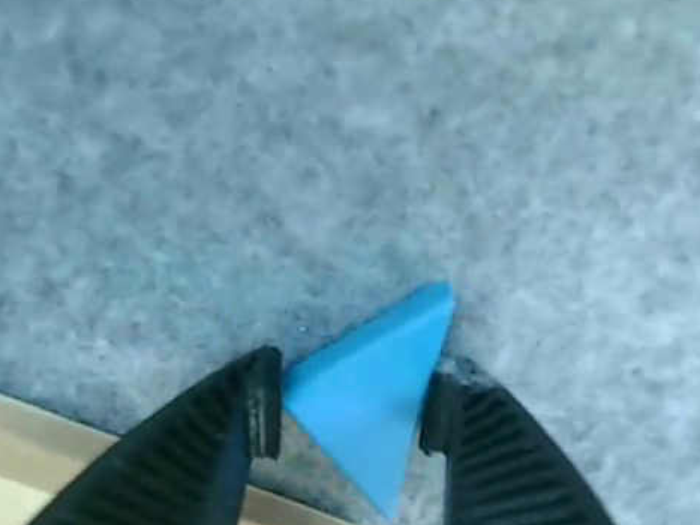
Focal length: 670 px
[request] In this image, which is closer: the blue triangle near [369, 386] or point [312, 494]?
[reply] The blue triangle near [369, 386]
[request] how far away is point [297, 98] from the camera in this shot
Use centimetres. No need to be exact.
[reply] 10 centimetres
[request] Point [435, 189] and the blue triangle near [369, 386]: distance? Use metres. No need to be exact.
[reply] 0.03 metres
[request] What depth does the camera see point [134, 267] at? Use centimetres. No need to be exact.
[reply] 11 centimetres
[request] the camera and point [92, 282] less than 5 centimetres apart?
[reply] No
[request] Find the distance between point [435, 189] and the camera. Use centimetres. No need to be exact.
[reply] 11 centimetres
